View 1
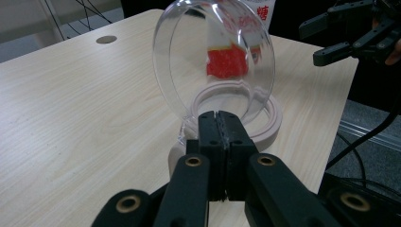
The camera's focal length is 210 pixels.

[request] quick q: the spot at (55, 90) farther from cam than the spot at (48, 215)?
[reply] yes
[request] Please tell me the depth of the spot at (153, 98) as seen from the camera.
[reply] 12.6 inches
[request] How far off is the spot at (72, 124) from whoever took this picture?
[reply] 10.8 inches
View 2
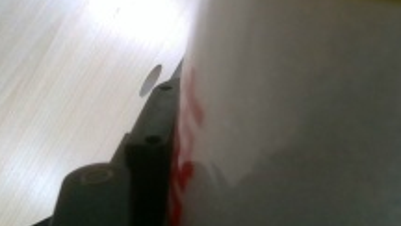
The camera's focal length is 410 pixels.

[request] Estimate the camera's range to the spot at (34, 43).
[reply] 10.4 inches
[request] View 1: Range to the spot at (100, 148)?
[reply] 9.8 inches
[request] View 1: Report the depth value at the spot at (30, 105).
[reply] 11.8 inches
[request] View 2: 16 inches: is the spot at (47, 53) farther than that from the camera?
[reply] no
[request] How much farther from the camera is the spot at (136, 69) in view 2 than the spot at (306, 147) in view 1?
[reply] 7.1 inches
